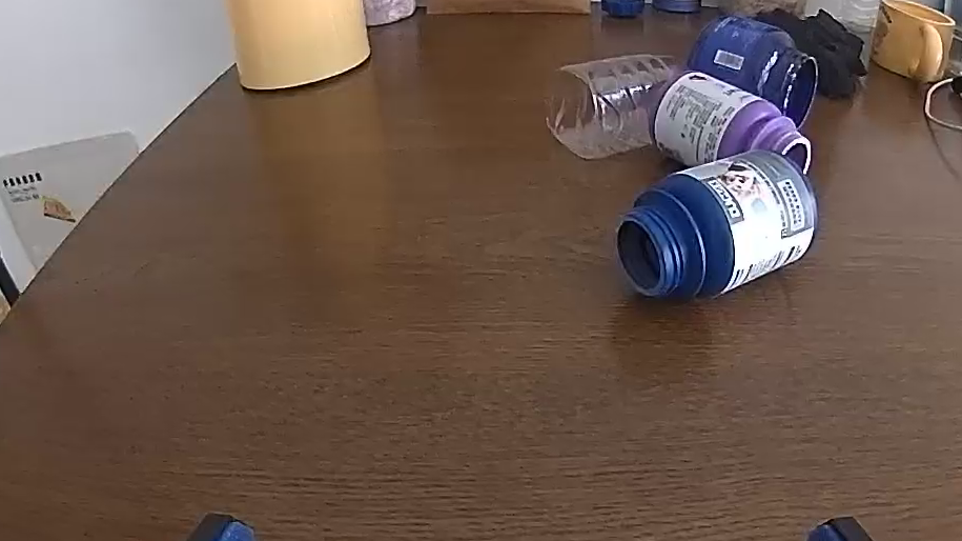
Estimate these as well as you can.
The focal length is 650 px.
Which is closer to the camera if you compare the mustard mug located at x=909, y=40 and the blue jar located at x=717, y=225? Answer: blue jar
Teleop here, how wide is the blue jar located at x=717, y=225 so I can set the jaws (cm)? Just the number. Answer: 5.8
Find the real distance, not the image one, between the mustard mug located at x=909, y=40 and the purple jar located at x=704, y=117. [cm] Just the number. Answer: 40.7
